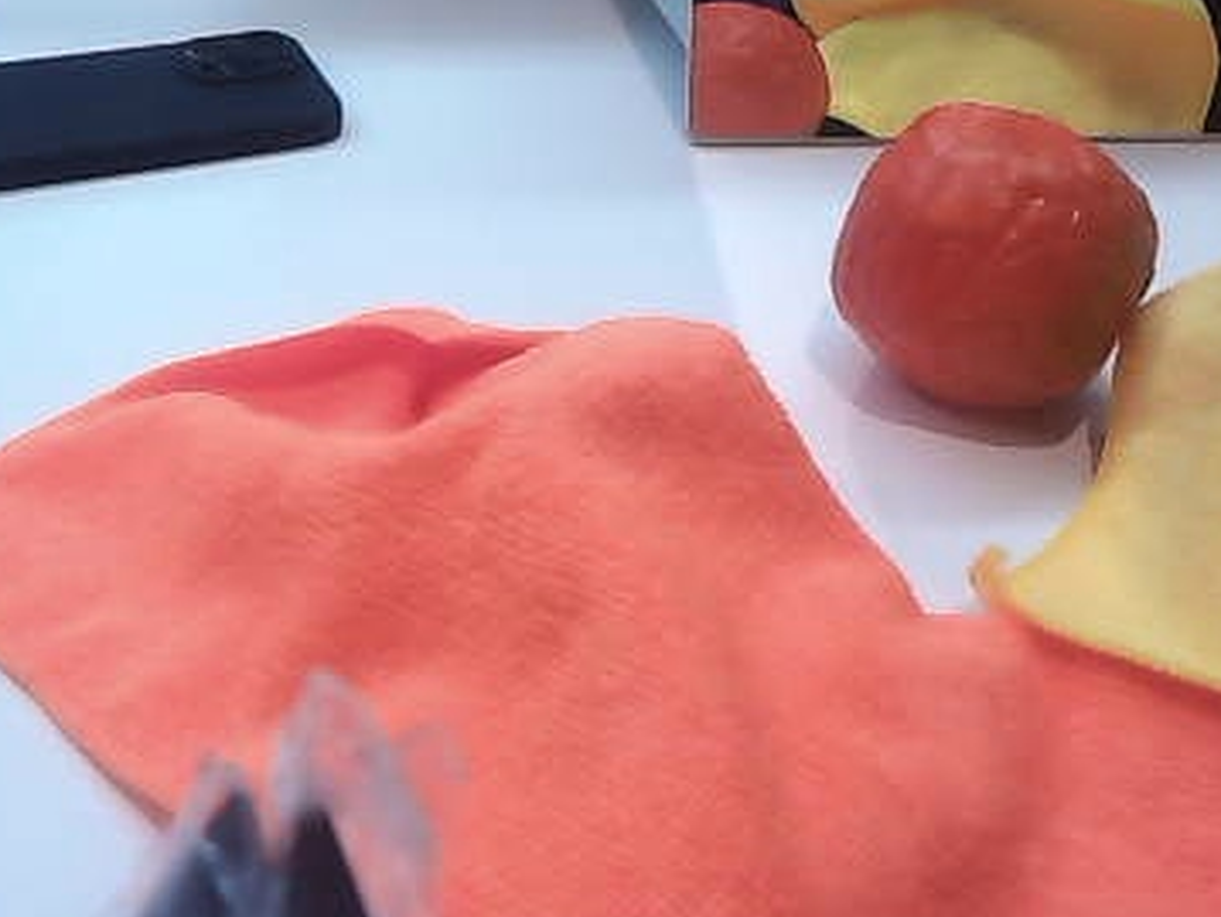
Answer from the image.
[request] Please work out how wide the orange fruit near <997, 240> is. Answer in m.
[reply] Looks like 0.066 m.
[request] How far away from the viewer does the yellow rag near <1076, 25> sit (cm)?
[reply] It's 51.2 cm away.
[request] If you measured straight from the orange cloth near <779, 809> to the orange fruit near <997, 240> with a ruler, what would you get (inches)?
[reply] That's roughly 6.3 in.
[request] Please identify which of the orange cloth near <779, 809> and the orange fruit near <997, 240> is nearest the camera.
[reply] The nearer one is the orange cloth.
